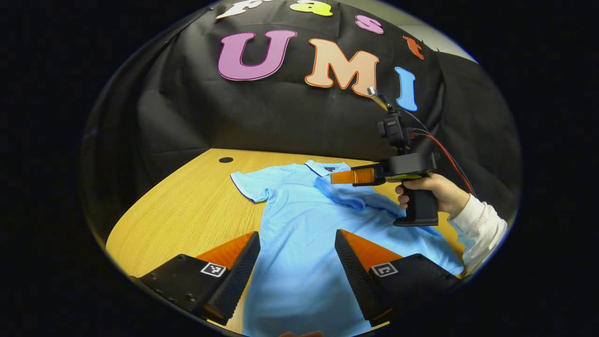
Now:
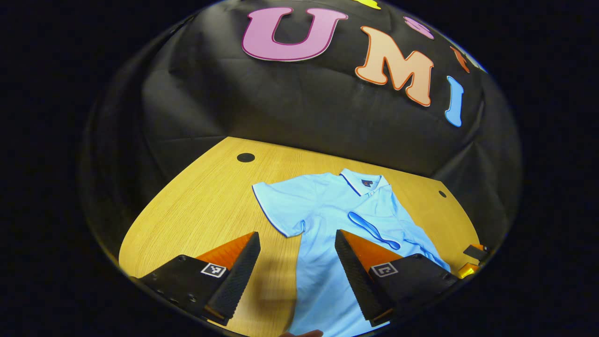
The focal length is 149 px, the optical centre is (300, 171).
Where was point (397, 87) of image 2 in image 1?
[343, 86]
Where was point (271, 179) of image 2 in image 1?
[246, 170]
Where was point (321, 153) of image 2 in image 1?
[289, 153]
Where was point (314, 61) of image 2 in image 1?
[272, 77]
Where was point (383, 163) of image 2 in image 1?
[345, 156]
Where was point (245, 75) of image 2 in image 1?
[222, 95]
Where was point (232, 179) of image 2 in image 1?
[215, 173]
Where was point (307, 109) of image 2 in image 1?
[271, 117]
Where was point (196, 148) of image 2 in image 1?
[185, 158]
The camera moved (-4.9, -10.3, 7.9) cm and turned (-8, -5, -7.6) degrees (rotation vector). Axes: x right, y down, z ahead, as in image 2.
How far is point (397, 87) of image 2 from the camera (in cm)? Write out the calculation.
Same point in image 1: (343, 86)
Lens distortion: too large to triangulate
Depth by eye ≈ 33.7 cm
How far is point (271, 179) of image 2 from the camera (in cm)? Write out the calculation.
Same point in image 1: (246, 170)
Lens distortion: small
Without the rotation = (246, 170) rotated by (8, 5, 7.6) degrees = (262, 143)
Shift in y = 143 - 179 = -36 px
Pixels from centre = 143 - 171 = -28 px
Depth = (focal length * move down - pixels from centre * move ahead) / shift = (149 * (-10.3) - (-28) * 7.9) / (-36) = (-1534.7 - (-221.2)) / (-36) = -1313.5 / (-36) = 36.5 cm
